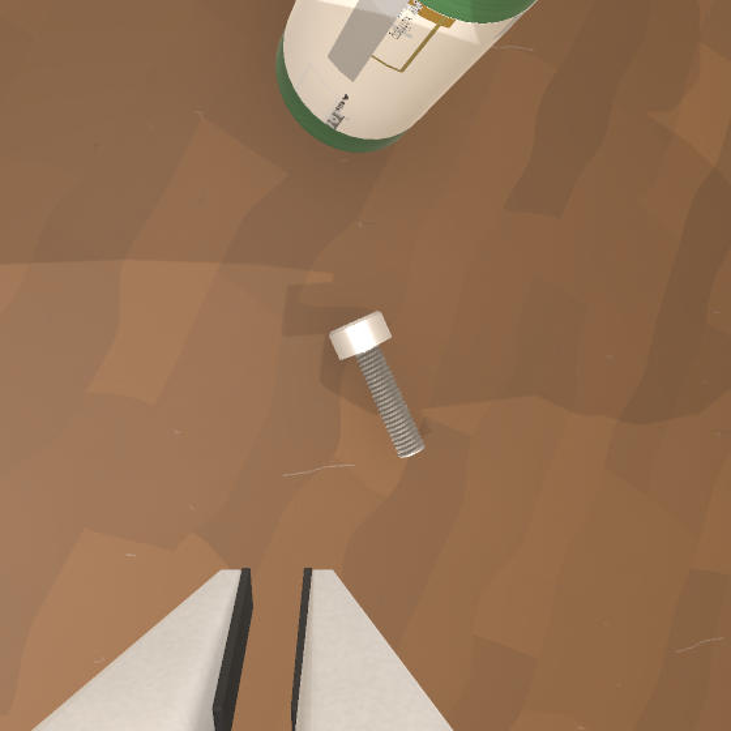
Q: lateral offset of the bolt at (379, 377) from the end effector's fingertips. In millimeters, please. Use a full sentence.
Measured left/right from the fingertips, the bolt at (379, 377) sits 20 mm right.
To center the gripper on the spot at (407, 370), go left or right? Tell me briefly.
Measured against the claw, the spot at (407, 370) lies right.
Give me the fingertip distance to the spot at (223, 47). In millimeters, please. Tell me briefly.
The spot at (223, 47) lies roughly 239 mm from the fingertips.
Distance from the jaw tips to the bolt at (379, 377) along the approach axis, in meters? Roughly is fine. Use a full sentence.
The bolt at (379, 377) lies ahead of the gripper tips, along the gripper axis, by 0.16 m.
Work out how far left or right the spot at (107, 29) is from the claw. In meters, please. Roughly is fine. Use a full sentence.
To line the gripper up with the spot at (107, 29), it needs to move 0.08 m left.
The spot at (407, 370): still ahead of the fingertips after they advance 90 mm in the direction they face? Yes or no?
yes
